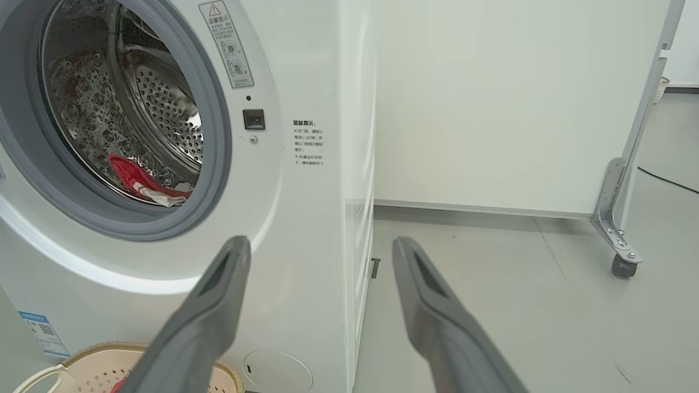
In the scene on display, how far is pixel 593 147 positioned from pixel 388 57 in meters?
0.484

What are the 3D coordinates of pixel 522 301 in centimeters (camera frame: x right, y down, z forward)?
(34.2, 21.0, 76.7)

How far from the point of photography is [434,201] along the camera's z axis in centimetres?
98.1

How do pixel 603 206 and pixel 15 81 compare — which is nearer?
pixel 15 81

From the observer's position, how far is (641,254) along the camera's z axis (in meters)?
0.913

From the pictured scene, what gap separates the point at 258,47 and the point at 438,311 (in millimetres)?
286

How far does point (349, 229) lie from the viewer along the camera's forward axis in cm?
39.0

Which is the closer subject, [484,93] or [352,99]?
[352,99]

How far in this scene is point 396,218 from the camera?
1.054 meters

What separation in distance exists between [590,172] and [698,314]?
1.106 feet

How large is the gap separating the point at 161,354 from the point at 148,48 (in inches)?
29.40

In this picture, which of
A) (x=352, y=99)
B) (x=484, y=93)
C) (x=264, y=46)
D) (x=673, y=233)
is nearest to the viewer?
(x=264, y=46)

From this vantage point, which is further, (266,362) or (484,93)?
(484,93)

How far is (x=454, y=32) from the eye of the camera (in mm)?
774

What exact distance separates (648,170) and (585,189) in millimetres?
633

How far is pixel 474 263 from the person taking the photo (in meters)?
0.873

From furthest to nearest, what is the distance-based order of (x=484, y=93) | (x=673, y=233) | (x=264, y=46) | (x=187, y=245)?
(x=673, y=233) → (x=484, y=93) → (x=187, y=245) → (x=264, y=46)

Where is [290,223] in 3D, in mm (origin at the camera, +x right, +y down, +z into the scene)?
(-61, 27, 370)

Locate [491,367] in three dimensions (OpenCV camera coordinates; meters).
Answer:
(0.025, 0.030, 0.067)

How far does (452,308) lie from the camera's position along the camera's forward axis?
3.18 inches

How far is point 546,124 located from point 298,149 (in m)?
0.698

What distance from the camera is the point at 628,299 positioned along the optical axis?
0.775m

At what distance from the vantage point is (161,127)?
0.715 m
